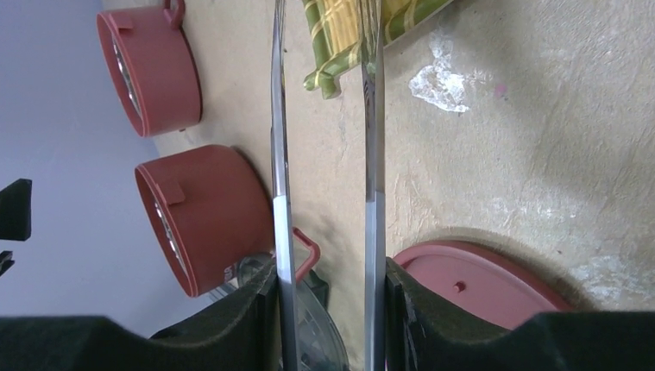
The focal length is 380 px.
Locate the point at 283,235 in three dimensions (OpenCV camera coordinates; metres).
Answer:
(-0.013, 0.015, 0.114)

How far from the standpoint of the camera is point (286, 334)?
0.11 m

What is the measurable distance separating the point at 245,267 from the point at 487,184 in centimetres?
26.1

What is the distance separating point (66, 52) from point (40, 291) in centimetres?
46.0

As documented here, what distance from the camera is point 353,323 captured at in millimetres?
324

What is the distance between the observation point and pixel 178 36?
1.344 feet

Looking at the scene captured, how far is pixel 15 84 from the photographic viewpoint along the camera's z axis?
692 mm

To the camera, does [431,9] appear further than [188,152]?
No

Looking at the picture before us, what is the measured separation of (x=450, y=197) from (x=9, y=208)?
50.5cm

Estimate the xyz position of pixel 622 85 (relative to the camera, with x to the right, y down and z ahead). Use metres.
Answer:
(0.091, -0.031, 0.113)

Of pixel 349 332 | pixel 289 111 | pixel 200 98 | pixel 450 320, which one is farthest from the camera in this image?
pixel 200 98

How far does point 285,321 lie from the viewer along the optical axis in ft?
0.36

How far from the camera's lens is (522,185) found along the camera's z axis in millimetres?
151

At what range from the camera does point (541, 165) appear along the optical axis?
0.465 feet

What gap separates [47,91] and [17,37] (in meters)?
0.10

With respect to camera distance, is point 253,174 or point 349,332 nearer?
point 349,332

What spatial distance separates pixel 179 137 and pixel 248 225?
1.059ft

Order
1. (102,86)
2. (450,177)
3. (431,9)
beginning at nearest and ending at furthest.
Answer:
(431,9) → (450,177) → (102,86)

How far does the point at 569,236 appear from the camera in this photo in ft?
0.47

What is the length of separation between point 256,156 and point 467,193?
238 millimetres

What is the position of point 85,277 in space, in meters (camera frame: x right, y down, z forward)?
(-0.486, 0.185, 0.755)

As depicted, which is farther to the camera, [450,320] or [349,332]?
[349,332]

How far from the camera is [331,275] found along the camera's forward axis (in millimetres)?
325
